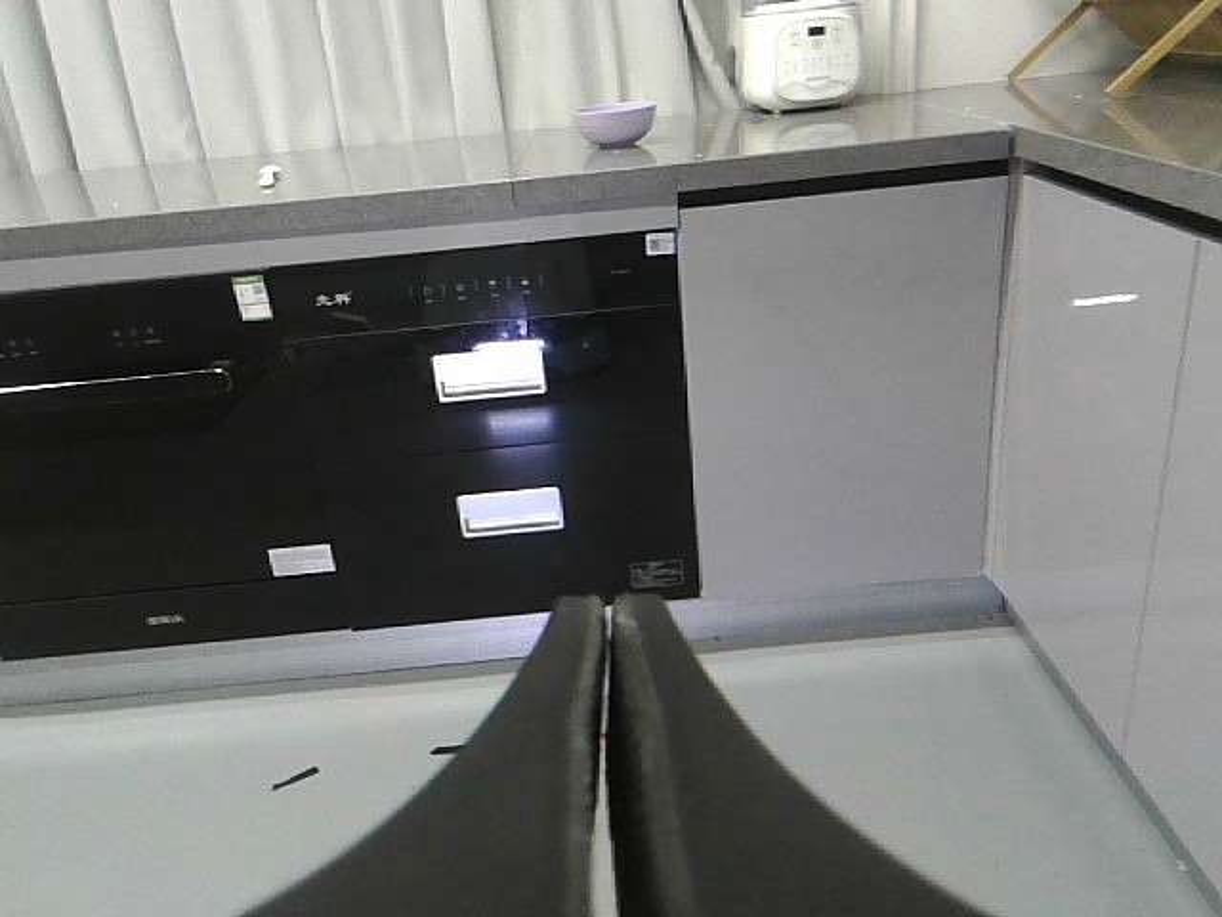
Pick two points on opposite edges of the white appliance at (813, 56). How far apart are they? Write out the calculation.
Real span: about 23.4 cm
Edge pixels: (736, 56), (860, 56)
Span in pixels = 860 - 736 = 124 px
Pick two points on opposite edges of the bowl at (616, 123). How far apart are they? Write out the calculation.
Real span: about 11.4 cm
Edge pixels: (578, 127), (652, 121)
Span in pixels = sqrt((652 - 578)^2 + (127 - 121)^2) = 74 px
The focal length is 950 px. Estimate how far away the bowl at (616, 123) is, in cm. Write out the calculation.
Distance = focal length * real span / span in pixels = 950 * 11.4 / 74 = 146.4 cm
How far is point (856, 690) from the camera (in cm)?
157.0
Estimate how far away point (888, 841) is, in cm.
122.2
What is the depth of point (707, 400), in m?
1.479
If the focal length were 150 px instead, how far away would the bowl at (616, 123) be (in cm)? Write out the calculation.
Distance = focal length * real span / span in pixels = 150 * 11.4 / 74 = 23.1 cm
